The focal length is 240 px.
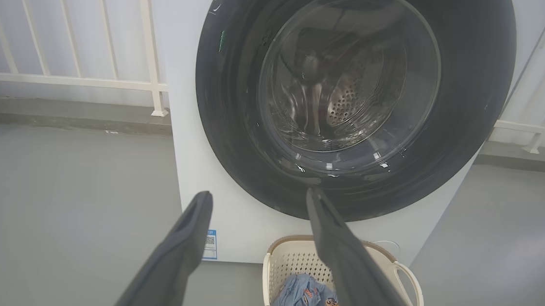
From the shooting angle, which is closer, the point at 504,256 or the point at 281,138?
the point at 281,138

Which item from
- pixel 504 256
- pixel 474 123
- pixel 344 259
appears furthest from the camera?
pixel 504 256

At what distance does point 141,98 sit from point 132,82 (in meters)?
0.115

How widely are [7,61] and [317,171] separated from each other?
1708mm

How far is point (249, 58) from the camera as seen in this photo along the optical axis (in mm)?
383

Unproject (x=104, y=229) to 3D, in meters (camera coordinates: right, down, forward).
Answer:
(-0.512, 0.234, 0.689)

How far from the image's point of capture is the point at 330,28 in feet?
1.297

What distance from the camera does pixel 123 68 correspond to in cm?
126.8

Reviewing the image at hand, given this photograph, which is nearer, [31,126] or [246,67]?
[246,67]

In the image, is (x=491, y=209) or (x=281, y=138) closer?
(x=281, y=138)

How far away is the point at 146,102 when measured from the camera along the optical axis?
4.596 feet

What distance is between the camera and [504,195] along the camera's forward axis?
43.69 inches

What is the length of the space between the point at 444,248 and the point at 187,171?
843 mm

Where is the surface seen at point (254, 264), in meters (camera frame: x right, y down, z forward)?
(-0.047, 0.310, 0.636)

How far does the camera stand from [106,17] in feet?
3.729

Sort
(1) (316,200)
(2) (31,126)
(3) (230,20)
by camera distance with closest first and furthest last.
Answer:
(1) (316,200)
(3) (230,20)
(2) (31,126)

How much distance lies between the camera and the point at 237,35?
0.357 metres

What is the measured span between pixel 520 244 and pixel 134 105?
6.307 ft

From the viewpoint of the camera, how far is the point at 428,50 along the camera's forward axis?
38.6 centimetres

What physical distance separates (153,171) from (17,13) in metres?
1.054

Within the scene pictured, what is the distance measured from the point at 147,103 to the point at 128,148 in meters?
0.373

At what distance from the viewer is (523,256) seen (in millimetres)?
758

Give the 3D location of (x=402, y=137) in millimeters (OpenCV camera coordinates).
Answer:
(254, -29, 469)
